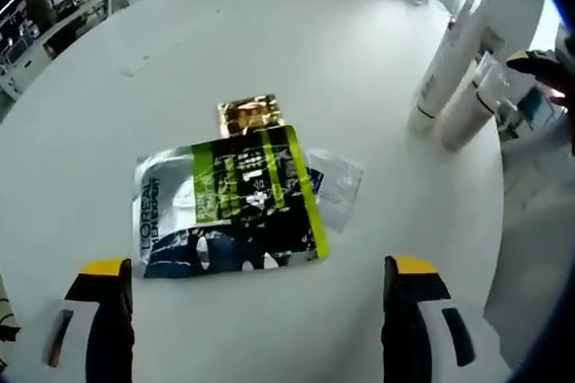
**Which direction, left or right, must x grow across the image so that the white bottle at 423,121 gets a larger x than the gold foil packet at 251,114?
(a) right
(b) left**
(a)

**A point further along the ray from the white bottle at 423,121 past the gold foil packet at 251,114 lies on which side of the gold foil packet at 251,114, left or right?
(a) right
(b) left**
(b)

